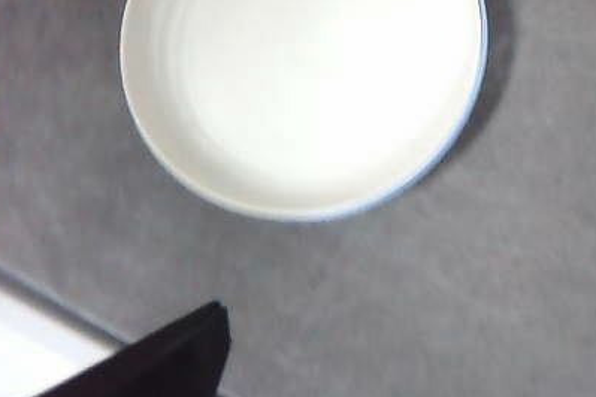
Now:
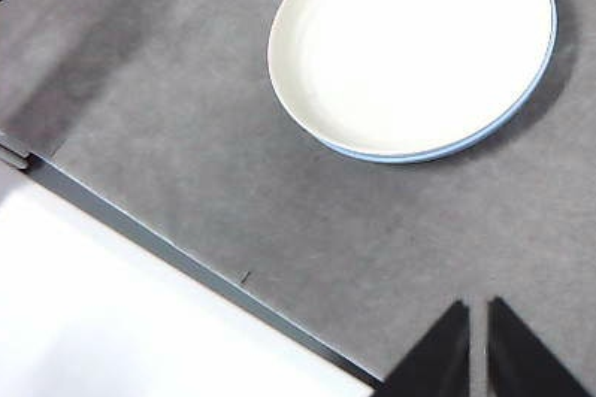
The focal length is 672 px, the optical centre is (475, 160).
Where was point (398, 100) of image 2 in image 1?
[301, 121]
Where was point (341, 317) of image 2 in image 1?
[271, 388]
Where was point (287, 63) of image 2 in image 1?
[153, 76]
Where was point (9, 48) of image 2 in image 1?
out of view
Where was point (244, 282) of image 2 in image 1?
hidden
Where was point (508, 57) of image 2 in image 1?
[431, 60]
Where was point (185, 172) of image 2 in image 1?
[58, 212]
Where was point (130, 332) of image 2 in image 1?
out of view
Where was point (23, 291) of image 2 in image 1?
out of view
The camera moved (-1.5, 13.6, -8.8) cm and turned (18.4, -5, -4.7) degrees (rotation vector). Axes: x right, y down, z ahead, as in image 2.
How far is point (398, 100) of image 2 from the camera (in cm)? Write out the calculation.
Same point in image 1: (301, 121)
Lens distortion: small
With the camera's turn undone = (301, 121) rotated by (-18.4, 5, 4.7) degrees = (353, 327)
Parallax in y = 327 - 100 = 227 px
Pixels from centre = 327 - 160 = 167 px
Depth = (focal length · move down - pixels from centre · move ahead) / parallax = (672 · 13.6 - 167 · (-8.8)) / 227 = (9139.2 - (-1469.6)) / 227 = 10608.8 / 227 = 46.7 cm
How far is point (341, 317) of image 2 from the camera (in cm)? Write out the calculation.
Same point in image 1: (271, 388)
Lens distortion: small
With the camera's turn undone = (271, 388) rotated by (-18.4, 5, 4.7) degrees = (273, 638)
Parallax in y = 638 - 317 = 321 px
Pixels from centre = 638 - 160 = 478 px
Depth = (focal length · move down - pixels from centre · move ahead) / parallax = (672 · 13.6 - 478 · (-8.8)) / 321 = (9139.2 - (-4206.4)) / 321 = 13345.6 / 321 = 41.6 cm
